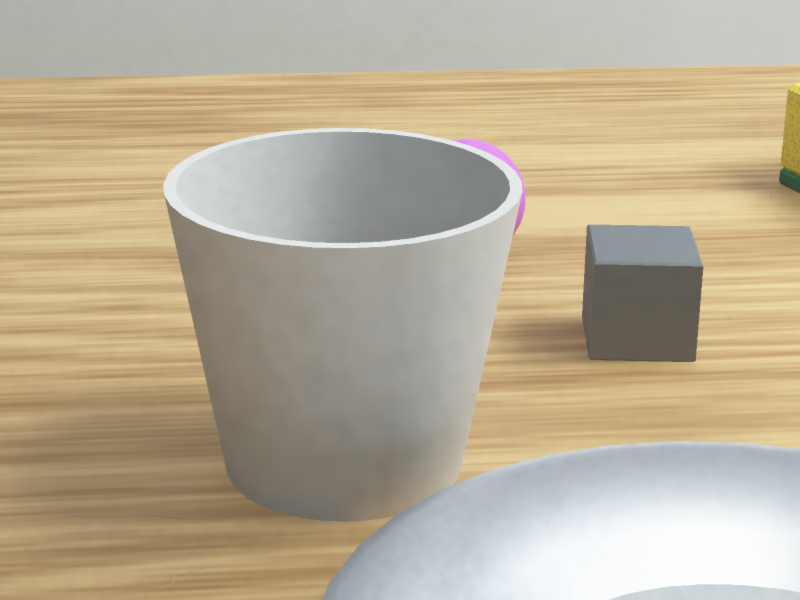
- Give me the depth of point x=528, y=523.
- 0.420 metres
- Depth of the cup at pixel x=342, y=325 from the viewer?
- 0.417 metres
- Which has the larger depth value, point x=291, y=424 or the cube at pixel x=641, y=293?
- the cube at pixel x=641, y=293
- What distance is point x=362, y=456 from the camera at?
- 0.438 metres
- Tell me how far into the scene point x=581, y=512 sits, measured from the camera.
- 0.426 metres
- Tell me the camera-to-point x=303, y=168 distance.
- 0.484 metres
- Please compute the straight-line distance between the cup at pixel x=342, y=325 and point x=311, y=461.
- 0.041 metres
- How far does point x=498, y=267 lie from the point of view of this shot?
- 0.437 metres
